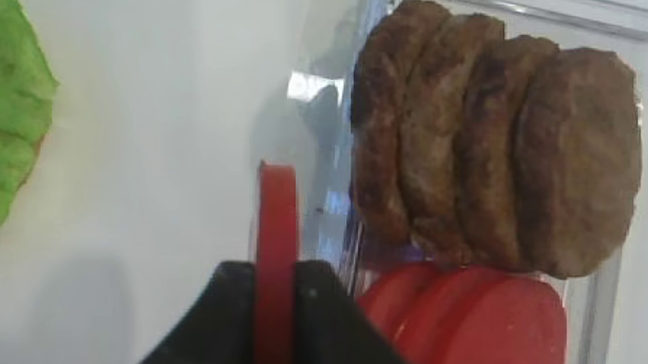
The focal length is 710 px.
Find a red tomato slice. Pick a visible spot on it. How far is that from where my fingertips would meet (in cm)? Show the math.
Where the fingertips would meet: pixel (273, 314), depth: about 12.2 cm
Red tomato slice: pixel (386, 303), depth: about 24.8 cm
Forward = object depth - fingertip depth = 24.8 - 12.2 = 12.6 cm
Right of the fingertips: about 3.9 cm
Down from the fingertips: about 2.2 cm
Distance = sqrt(forward^2 + right^2 + down^2) = sqrt(12.6^2 + 3.9^2 + 2.2^2) = 13.4 cm
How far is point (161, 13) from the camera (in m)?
0.303
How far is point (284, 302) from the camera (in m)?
0.111
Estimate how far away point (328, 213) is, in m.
0.302
